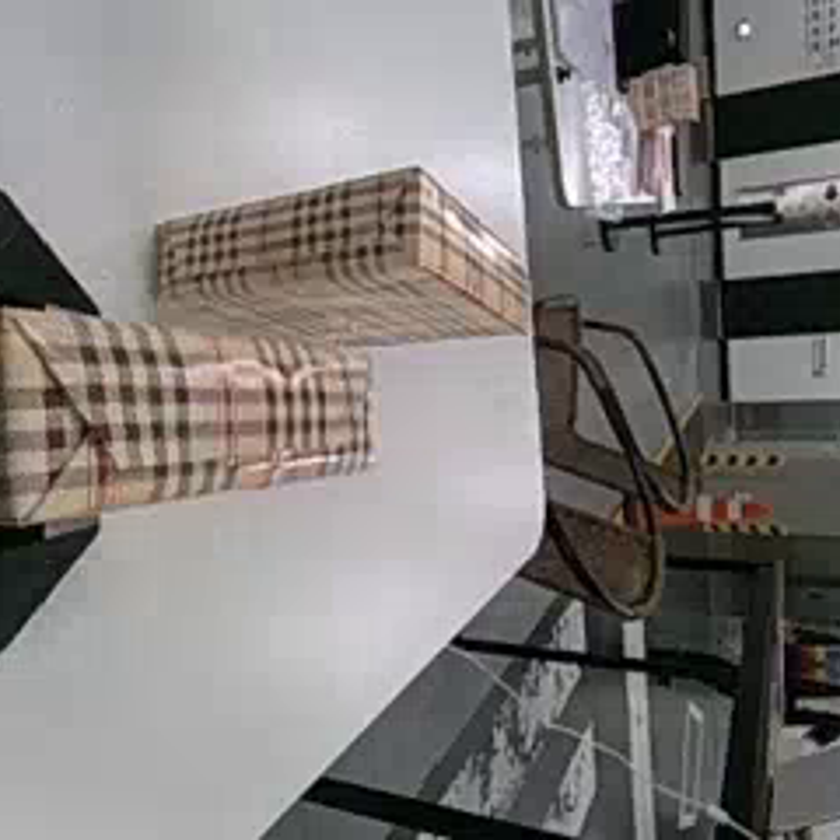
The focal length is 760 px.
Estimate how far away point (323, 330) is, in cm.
32.0
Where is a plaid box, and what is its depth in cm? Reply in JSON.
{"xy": [362, 260], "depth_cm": 22.7}
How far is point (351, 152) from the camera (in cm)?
40.6
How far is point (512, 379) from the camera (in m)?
0.605
